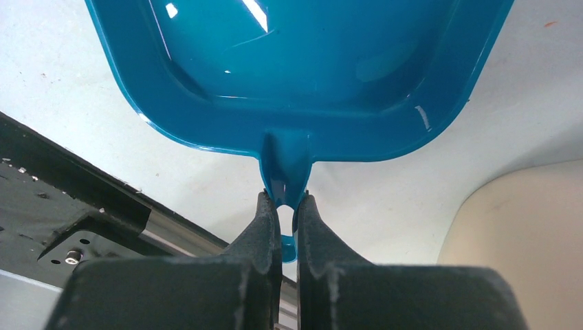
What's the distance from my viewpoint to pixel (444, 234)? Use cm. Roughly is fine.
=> 24 cm from the camera.
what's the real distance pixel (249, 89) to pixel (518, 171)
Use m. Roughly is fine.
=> My estimate is 0.18 m.
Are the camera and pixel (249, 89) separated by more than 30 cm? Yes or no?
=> No
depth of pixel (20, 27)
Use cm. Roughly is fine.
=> Around 12 cm.
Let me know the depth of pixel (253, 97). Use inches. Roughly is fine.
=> Pixel (253, 97) sits about 6 in away.
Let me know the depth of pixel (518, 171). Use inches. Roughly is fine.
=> 8 in, roughly.
